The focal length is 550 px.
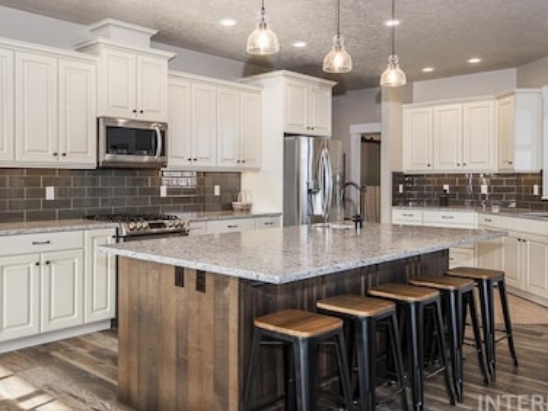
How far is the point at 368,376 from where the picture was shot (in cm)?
253

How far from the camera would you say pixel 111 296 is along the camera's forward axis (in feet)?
14.3

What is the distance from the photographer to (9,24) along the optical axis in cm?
421

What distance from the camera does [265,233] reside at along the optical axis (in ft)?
11.7

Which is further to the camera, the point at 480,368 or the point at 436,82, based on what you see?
the point at 436,82

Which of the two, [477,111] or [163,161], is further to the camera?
[477,111]

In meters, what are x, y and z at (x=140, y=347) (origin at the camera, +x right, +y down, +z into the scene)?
(-0.70, 0.75, 2.85)

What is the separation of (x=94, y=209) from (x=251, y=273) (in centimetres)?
315

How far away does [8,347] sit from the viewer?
3.76 meters

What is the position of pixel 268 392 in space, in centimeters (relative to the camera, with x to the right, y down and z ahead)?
(-3, 86, 258)

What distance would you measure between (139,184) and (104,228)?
1117 millimetres

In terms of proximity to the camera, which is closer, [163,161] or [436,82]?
[163,161]

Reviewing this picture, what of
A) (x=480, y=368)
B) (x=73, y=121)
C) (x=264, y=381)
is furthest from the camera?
(x=73, y=121)

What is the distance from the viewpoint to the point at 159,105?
195 inches

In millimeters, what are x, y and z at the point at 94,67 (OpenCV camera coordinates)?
(-1529, -1172, 4468)

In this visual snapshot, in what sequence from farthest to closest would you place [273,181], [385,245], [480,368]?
[273,181] > [480,368] > [385,245]

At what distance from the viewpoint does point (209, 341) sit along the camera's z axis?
2503 mm

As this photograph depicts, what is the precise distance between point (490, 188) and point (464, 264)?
1.10 meters

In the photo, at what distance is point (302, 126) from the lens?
6.27 m

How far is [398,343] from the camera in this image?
2.81m

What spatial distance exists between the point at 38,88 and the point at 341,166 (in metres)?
3.76

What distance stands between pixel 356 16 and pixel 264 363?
10.8 ft

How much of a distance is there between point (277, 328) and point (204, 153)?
357cm
